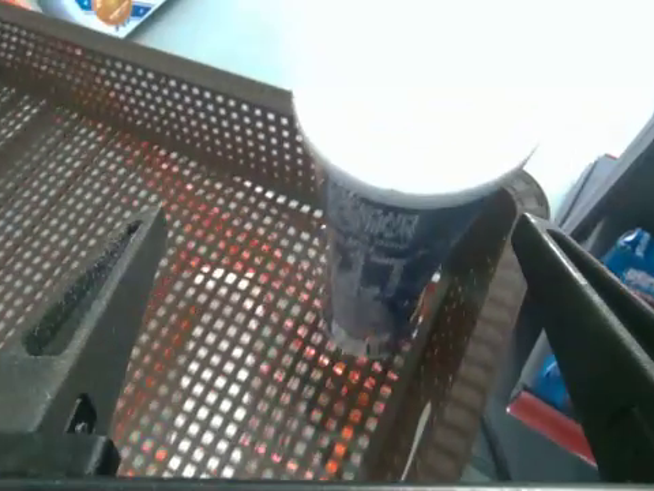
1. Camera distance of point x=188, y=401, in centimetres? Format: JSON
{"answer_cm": 30.5}
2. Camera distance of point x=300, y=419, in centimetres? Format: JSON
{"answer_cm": 29.7}
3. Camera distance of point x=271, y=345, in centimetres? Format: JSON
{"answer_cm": 31.9}
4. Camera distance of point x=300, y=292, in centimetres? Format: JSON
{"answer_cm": 33.7}
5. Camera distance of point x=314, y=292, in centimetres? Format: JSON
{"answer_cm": 33.3}
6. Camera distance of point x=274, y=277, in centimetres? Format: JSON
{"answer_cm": 34.5}
